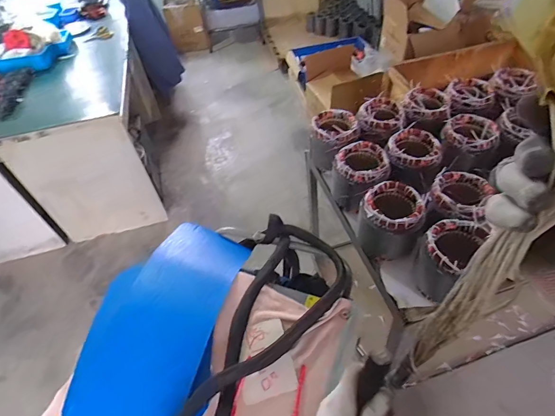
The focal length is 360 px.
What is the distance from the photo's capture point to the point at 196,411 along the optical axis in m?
0.65

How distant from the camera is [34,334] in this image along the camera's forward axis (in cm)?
189.2

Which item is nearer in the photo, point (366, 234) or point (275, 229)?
point (366, 234)

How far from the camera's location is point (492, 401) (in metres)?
1.40

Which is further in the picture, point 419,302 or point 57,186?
point 57,186

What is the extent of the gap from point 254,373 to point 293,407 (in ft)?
0.32

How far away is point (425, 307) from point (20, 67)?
7.892 ft

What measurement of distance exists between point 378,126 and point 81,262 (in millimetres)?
2028

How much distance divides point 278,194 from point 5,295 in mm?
1691

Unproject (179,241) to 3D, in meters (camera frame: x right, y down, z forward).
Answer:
(-0.264, 0.089, 0.962)

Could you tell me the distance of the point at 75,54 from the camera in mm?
2344

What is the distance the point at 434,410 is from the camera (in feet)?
4.63

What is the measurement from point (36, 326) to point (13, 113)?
3.702 ft

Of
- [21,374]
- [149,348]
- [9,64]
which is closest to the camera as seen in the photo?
[149,348]

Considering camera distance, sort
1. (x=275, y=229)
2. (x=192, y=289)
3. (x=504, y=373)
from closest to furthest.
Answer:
1. (x=192, y=289)
2. (x=275, y=229)
3. (x=504, y=373)

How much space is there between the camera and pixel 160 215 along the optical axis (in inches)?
93.07

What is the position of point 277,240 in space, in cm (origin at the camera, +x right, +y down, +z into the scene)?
(0.0, 8.9, 97.5)

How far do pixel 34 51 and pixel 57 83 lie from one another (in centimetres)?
27.4

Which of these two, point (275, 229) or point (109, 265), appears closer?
point (275, 229)

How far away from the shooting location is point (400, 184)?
0.92 meters

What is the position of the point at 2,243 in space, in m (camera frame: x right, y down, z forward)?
(-1.711, 0.220, 2.243)

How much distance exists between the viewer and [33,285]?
77.22 inches

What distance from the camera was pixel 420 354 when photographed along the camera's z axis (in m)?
0.41
